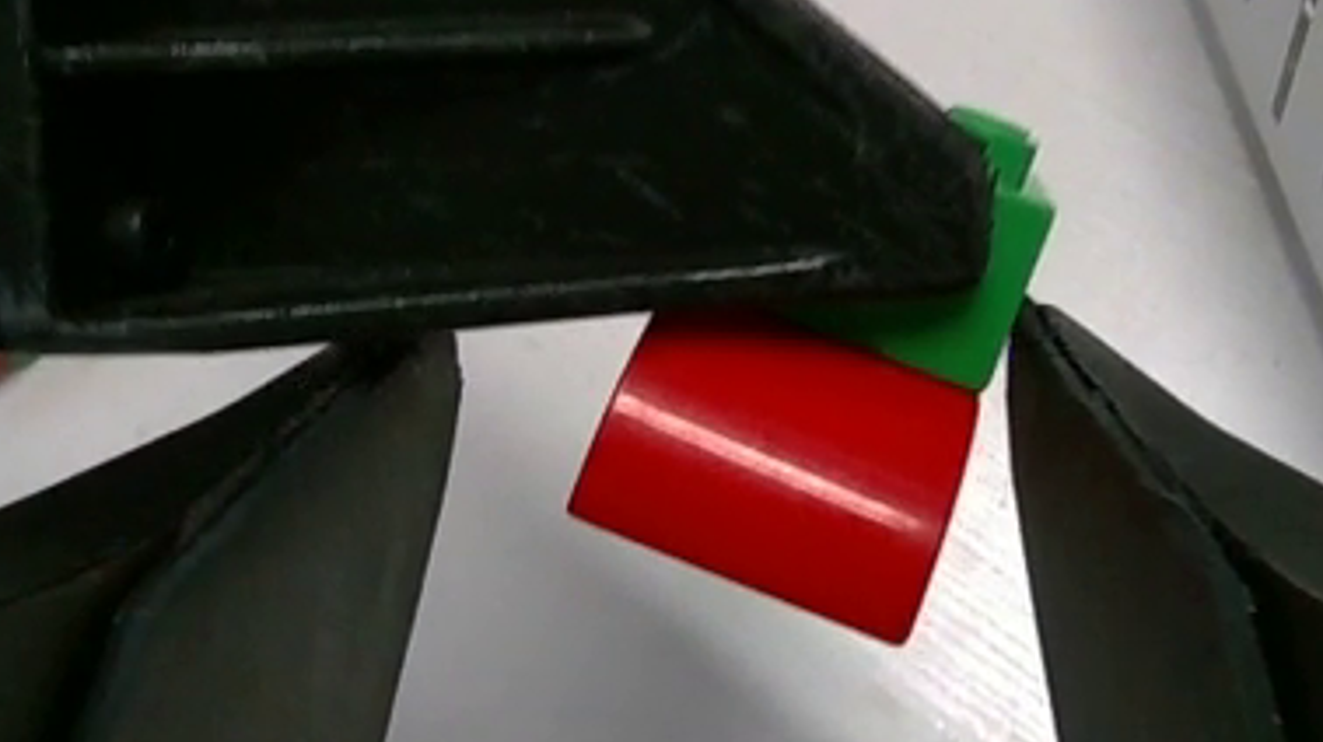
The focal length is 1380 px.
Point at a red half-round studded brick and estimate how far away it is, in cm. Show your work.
Position in the image: (778, 460)
Edge pixels: (619, 395), (948, 524)
Size in the image = sqrt((948 - 619)^2 + (524 - 395)^2) = 353 px
True size ≈ 3.1 cm
Depth = focal length * true size / size in the image = 1380 * 3.1 / 353 = 12.1 cm
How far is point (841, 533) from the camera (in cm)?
12.0
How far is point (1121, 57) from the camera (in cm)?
42.8
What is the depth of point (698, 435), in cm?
12.2
